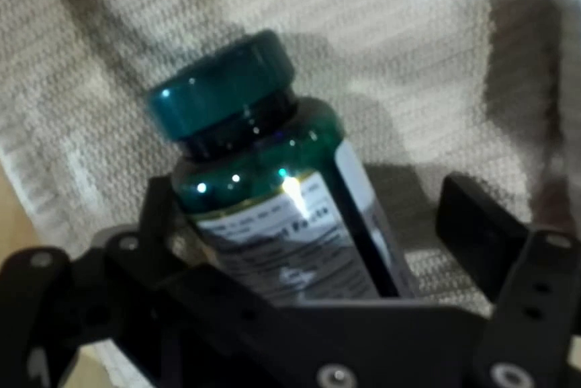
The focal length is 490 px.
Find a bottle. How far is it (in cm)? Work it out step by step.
Pixel: (276, 197)
Opposite edges: (197, 233), (354, 153)
Apparent span = √((354 − 197)² + (233 − 153)²) = 176 px
Actual span ≈ 4.6 cm
Distance from the camera = focal length × actual span / apparent span = 490 × 4.6 / 176 = 12.8 cm
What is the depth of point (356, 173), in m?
0.129
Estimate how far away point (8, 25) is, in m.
0.154
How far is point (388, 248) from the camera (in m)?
0.131
